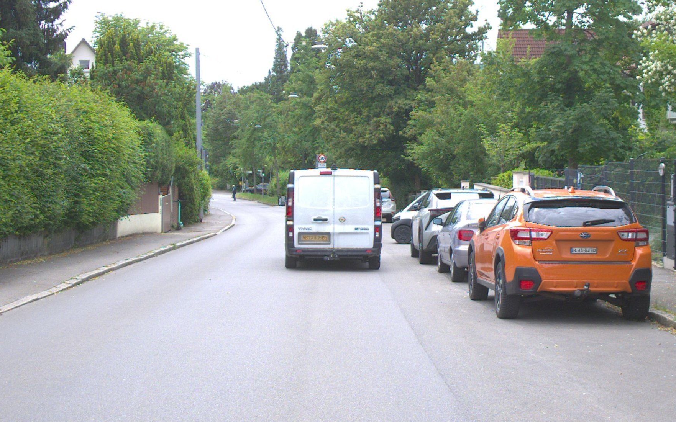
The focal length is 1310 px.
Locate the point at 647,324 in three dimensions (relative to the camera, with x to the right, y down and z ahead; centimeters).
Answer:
(369, 135, 1562)

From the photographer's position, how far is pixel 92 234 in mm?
31378

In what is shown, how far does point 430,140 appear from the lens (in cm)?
7123

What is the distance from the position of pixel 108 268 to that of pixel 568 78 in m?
20.4

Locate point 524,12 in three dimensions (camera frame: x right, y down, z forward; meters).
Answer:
(6.03, -6.38, 42.36)

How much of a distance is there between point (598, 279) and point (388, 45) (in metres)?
58.2

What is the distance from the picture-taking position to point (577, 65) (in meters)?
40.7

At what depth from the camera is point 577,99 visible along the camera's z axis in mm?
41294

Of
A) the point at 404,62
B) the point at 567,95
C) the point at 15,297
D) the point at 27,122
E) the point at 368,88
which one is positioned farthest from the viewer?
the point at 368,88

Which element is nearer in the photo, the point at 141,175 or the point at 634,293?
the point at 634,293

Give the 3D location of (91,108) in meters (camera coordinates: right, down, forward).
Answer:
(-5.42, -2.25, 28.93)

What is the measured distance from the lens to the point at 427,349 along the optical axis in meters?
12.9

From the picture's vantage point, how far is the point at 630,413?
30.1 ft

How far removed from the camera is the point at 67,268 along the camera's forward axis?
24733 millimetres

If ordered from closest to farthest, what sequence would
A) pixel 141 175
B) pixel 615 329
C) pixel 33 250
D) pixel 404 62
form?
pixel 615 329, pixel 33 250, pixel 141 175, pixel 404 62

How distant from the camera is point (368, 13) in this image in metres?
77.9

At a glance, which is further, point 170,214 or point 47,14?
point 170,214

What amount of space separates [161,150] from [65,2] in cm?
545

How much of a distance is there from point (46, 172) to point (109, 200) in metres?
5.90

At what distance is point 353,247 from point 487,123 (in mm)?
33906

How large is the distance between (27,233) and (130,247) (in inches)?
343

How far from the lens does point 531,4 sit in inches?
1719

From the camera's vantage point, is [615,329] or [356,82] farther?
[356,82]
